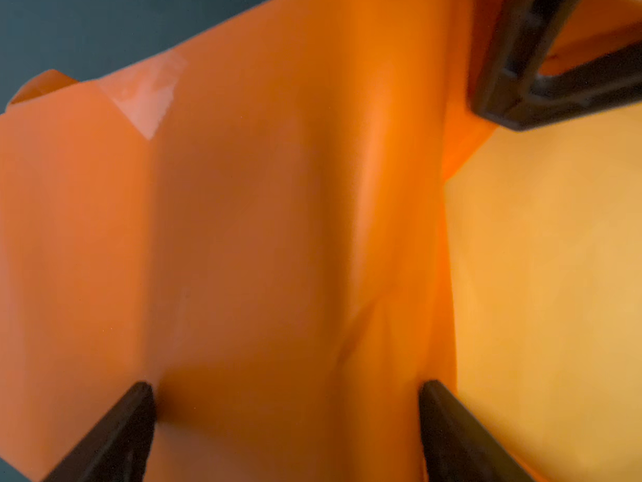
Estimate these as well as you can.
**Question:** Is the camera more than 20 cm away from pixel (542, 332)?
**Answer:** no

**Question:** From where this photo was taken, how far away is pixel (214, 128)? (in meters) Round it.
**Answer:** 0.08 m

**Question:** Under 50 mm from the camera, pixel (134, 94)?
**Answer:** no

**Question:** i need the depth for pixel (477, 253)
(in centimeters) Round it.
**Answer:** 12 cm

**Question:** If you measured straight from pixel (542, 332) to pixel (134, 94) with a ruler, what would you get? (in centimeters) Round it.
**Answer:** 14 cm

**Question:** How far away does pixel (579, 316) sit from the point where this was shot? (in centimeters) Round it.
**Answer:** 11 cm

